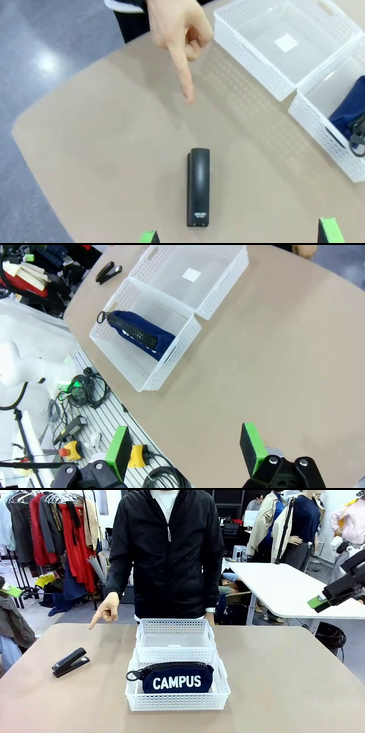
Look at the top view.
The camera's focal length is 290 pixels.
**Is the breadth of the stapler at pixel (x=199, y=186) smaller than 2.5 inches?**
Yes

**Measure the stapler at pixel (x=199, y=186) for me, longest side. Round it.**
5 inches

